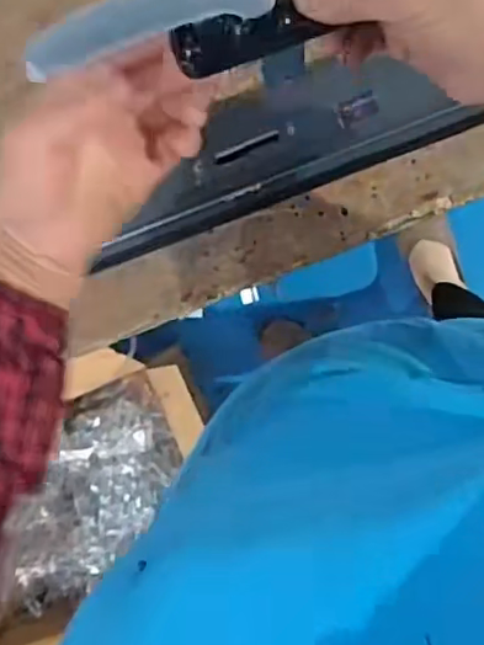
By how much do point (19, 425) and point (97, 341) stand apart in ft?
0.685

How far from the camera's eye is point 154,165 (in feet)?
1.337

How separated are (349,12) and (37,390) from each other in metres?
0.248

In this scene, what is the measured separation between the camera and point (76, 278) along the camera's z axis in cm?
40.0

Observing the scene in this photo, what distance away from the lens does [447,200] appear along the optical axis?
1.750 feet

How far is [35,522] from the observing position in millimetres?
1317

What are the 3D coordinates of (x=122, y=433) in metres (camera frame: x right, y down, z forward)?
(-0.195, 0.173, 1.231)

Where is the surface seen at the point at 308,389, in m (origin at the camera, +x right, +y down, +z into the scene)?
(0.036, 0.034, 0.408)

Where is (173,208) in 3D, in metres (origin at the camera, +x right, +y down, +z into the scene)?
(-0.049, -0.083, 0.507)

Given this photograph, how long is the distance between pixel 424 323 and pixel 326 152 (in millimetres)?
148

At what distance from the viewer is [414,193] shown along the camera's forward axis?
1.754ft

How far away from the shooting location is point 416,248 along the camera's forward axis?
128.7 cm

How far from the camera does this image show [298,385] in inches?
16.65

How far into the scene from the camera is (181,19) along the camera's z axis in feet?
1.010

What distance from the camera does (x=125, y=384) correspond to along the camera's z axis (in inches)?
50.83
